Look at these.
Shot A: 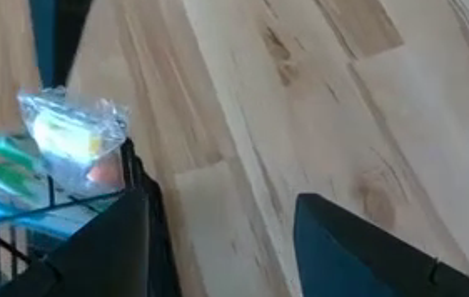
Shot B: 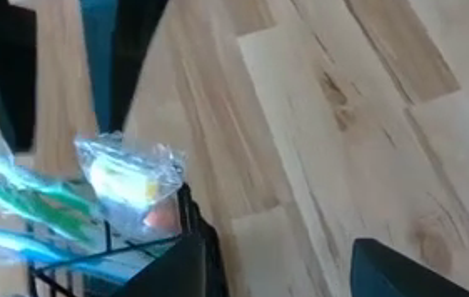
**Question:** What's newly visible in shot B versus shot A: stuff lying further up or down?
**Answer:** up

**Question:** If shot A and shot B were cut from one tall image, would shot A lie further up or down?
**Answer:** down

